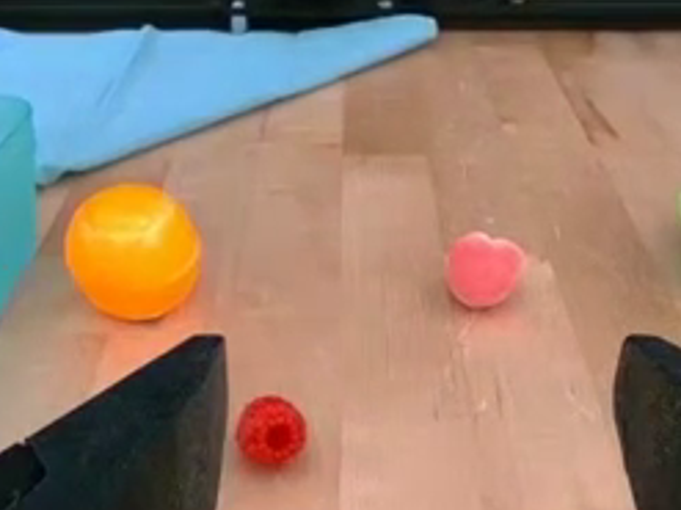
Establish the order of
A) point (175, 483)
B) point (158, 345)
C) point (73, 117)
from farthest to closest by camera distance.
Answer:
point (73, 117) > point (158, 345) > point (175, 483)

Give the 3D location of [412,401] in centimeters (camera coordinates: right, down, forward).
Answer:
(2.6, 5.4, 33.1)

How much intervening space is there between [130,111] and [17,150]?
0.552 ft

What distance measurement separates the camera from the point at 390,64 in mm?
609

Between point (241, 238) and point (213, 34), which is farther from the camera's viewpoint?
point (213, 34)

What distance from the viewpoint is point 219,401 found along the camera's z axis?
0.101m

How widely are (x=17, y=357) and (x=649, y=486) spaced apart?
30.3 centimetres

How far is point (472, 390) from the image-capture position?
337mm

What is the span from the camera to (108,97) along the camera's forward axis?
0.556 m

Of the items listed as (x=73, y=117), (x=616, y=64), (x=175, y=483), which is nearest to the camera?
(x=175, y=483)

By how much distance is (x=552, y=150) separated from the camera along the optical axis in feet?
1.654

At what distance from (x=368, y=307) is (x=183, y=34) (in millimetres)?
346

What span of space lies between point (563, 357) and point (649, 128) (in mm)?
233

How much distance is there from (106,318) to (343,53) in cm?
30.3

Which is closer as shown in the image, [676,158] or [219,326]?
[219,326]

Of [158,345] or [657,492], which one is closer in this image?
[657,492]

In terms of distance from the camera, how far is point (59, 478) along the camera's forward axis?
70 mm

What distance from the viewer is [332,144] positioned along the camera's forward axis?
50.7 cm

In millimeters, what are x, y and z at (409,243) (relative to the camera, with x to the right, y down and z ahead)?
(32, -5, 420)

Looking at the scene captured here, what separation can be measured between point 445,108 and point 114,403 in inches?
18.97

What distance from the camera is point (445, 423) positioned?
12.67 inches

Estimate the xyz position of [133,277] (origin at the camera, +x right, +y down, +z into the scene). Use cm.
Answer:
(-8.1, 0.8, 35.2)

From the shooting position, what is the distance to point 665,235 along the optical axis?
428mm
